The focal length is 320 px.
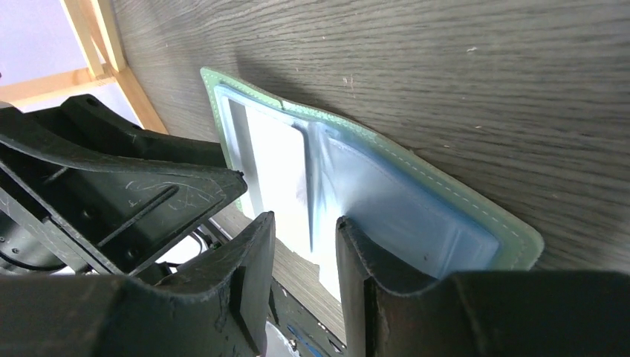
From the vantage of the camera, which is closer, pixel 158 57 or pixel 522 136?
pixel 522 136

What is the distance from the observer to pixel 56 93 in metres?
0.38

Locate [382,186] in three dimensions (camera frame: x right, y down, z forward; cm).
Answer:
(2.5, 0.1, 11.4)

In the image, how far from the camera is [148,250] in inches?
6.97

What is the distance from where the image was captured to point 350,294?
0.305 feet

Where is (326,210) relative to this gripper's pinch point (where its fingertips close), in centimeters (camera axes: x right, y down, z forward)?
(1.0, -0.5, 0.2)

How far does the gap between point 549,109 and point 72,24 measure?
43.4 centimetres

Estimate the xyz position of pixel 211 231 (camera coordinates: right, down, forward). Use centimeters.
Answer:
(-13.4, 6.6, 43.2)

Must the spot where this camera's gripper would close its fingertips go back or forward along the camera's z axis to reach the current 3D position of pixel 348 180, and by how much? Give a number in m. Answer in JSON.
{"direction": "back", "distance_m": 0.021}

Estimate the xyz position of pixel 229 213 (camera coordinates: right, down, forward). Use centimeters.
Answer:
(-8.7, 3.3, 34.4)

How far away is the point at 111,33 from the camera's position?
1.203 ft

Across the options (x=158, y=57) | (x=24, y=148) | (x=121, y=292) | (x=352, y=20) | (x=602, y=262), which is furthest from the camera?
(x=158, y=57)

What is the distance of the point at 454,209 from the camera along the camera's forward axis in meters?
0.09

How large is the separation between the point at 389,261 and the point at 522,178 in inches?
1.55

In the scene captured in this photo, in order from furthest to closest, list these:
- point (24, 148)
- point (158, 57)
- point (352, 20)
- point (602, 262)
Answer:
point (158, 57)
point (24, 148)
point (352, 20)
point (602, 262)

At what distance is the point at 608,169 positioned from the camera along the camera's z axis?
0.06 m

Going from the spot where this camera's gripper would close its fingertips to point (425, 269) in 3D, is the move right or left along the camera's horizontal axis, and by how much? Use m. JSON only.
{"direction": "right", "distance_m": 0.043}

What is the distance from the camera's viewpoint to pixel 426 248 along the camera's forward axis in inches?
4.26

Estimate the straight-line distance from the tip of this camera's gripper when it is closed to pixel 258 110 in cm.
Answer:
5.6

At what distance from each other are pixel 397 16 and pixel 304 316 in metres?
0.26

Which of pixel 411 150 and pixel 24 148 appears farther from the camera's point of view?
pixel 24 148

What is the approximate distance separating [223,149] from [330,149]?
85 millimetres

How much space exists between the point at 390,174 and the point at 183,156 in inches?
5.67

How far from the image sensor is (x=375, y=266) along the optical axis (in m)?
0.08

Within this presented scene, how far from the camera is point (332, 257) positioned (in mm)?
171

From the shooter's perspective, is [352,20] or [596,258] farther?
[352,20]
